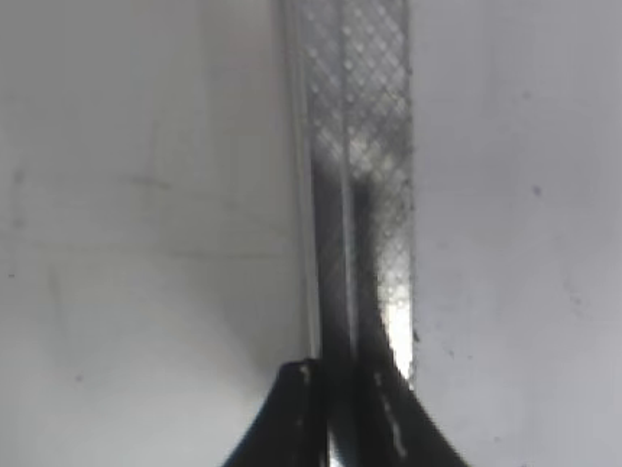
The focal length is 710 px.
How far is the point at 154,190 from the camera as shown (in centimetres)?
10.2

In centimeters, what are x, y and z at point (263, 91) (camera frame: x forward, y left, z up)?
(10.0, 0.7, 2.0)

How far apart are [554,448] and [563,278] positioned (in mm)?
31

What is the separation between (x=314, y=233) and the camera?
105mm

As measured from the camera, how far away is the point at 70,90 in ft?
0.32

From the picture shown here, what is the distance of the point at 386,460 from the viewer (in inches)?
3.47

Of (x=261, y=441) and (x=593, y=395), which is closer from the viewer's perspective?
(x=261, y=441)

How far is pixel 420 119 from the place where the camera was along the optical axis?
4.01 inches

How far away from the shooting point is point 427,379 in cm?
11.5

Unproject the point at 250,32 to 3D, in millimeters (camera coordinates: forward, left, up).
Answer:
(97, 8, 27)

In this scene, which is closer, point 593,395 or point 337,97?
point 337,97

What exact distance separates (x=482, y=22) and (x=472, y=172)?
0.02 m

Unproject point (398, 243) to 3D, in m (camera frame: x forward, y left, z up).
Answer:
(0.106, -0.013, -0.002)

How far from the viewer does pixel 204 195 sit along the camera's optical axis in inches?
4.08

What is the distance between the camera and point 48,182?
0.10 meters

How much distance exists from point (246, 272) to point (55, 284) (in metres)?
0.03

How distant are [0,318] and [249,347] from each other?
39 mm

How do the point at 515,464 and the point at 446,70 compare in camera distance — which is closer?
the point at 446,70

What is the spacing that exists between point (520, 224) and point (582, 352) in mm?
26

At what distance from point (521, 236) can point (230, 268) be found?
45 millimetres

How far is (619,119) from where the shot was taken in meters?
0.11
